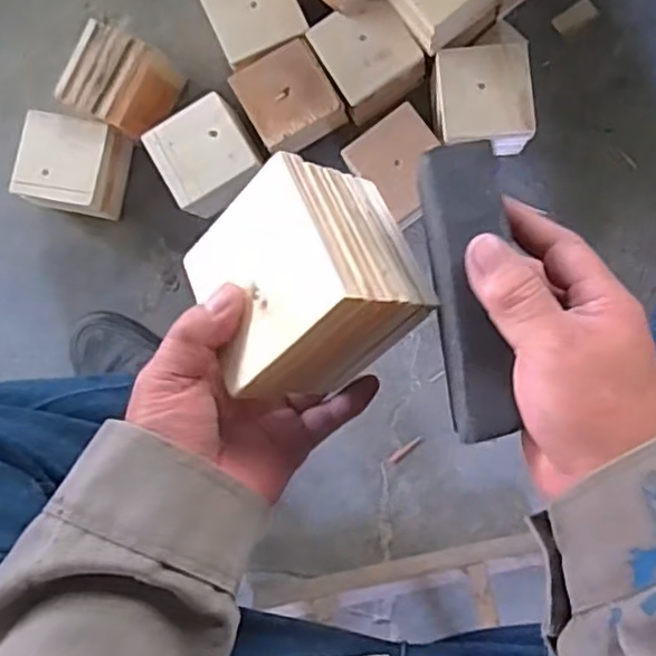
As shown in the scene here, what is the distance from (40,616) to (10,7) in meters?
0.79

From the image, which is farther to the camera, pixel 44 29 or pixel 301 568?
pixel 44 29

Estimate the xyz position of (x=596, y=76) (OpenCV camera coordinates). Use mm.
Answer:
(295, -277, 734)

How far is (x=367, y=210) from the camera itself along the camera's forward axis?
36.9 cm

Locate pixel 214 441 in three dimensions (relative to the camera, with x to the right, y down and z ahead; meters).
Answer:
(-0.057, 0.057, 0.365)

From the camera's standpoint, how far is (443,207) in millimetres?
333

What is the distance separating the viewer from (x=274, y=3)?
0.73m

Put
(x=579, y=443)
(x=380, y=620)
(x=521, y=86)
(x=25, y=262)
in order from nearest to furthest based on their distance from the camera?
(x=579, y=443) → (x=521, y=86) → (x=380, y=620) → (x=25, y=262)

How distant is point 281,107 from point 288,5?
0.369 ft

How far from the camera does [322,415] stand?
1.370ft

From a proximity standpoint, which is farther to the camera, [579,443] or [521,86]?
[521,86]

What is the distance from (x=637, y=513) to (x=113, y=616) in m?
0.23

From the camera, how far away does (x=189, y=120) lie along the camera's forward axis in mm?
734

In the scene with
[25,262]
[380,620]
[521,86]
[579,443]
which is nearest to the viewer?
[579,443]

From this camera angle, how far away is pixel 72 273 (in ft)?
2.77

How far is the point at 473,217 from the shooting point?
32.8 cm

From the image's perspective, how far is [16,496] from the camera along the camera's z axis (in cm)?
41.2

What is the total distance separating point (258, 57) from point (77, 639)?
1.921 feet

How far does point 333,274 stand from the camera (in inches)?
12.42

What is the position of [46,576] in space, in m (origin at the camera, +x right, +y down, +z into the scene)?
(-0.122, 0.108, 0.326)

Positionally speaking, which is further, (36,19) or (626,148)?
(36,19)

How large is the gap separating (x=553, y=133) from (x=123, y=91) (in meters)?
0.46

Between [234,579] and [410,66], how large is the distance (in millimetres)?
546
